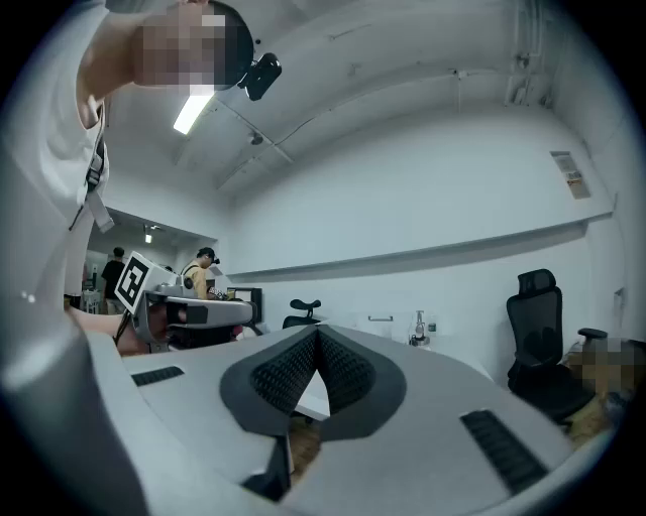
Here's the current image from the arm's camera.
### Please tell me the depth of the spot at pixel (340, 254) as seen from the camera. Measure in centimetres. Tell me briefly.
About 141 cm.

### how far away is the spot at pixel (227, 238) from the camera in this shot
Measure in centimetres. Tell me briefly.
Somewhere near 272 cm.

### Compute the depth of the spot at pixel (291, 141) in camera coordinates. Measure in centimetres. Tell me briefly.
It's 177 cm away.

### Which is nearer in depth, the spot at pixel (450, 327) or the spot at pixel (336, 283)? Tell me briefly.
The spot at pixel (450, 327), it seems.

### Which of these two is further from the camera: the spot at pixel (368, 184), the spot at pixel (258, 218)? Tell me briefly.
The spot at pixel (258, 218) is more distant.

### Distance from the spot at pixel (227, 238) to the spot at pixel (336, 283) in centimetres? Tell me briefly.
Looks like 237 cm.

